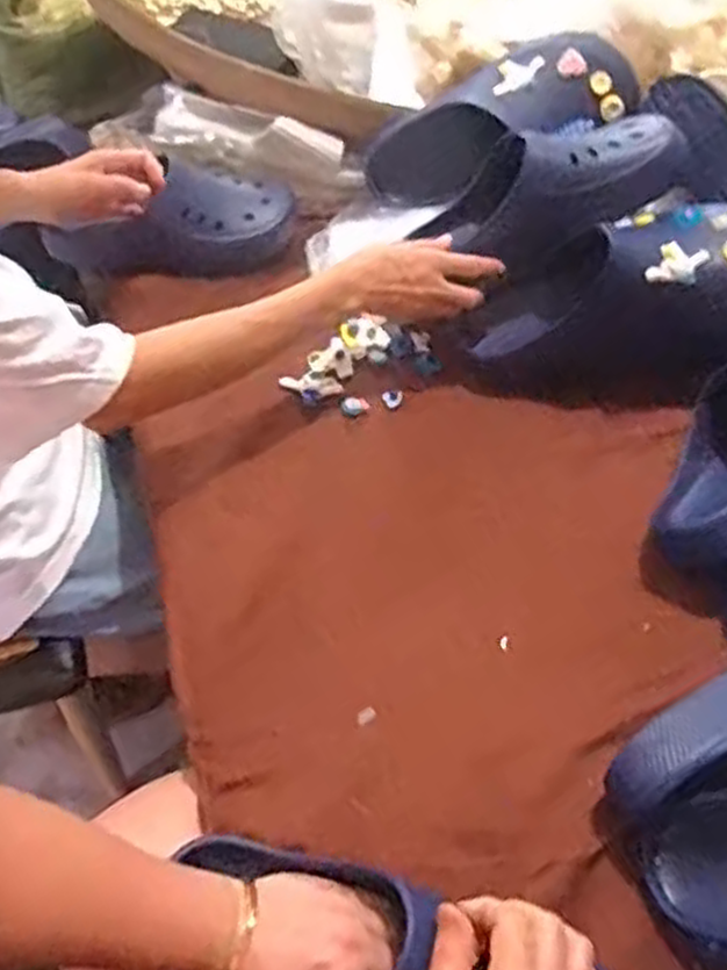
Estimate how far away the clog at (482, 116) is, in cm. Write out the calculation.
Endpoints: (367, 186), (626, 58)
Real span: about 30.3 cm
Span in pixels = sqrt((626 - 367)^2 + (186 - 58)^2) = 289 px
Focal length: about 870 px
Distance from the camera = focal length * real span / span in pixels = 870 * 30.3 / 289 = 91.2 cm
